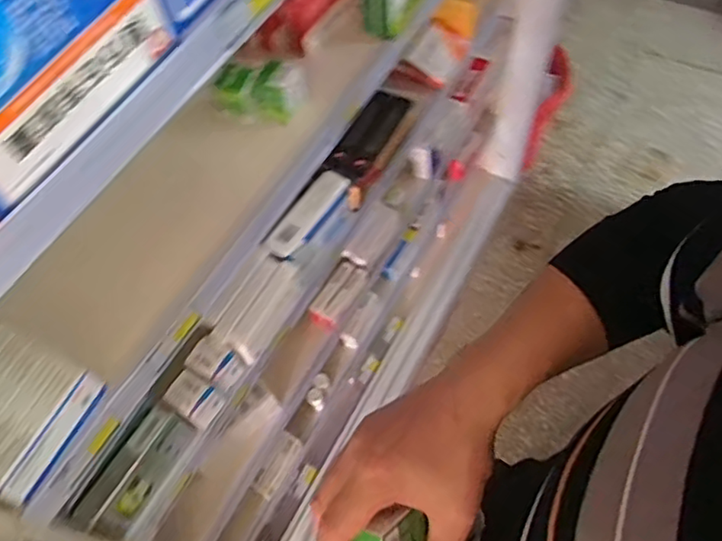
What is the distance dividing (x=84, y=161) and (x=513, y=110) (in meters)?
1.40

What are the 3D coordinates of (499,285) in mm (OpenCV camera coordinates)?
(391, 42, 1704)

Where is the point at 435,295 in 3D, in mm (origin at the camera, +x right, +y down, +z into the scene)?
(200, 66, 1625)

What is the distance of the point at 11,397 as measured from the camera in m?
0.50

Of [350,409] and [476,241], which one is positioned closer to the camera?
[350,409]

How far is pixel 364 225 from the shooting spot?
1.07 m

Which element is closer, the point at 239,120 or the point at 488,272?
the point at 239,120

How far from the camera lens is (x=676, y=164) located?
6.613ft

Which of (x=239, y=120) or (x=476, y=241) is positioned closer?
(x=239, y=120)

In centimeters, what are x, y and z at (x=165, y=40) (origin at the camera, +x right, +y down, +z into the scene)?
(-13.3, -15.7, 41.1)

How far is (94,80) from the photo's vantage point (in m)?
0.37

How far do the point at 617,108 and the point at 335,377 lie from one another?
1.49 m

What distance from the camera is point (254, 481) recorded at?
1085mm

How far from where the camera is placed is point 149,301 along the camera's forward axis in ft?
2.10

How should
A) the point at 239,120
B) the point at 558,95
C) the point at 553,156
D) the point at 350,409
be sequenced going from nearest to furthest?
1. the point at 239,120
2. the point at 350,409
3. the point at 558,95
4. the point at 553,156

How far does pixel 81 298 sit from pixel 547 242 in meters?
1.45

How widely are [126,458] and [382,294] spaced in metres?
0.74

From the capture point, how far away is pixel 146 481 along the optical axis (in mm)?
681

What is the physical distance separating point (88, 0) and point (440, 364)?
1339 mm

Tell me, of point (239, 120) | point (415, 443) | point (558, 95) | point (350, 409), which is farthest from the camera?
point (558, 95)

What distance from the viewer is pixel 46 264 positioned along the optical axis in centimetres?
59.0

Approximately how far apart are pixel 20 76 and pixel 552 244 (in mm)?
1646

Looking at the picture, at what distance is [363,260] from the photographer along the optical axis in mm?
1054
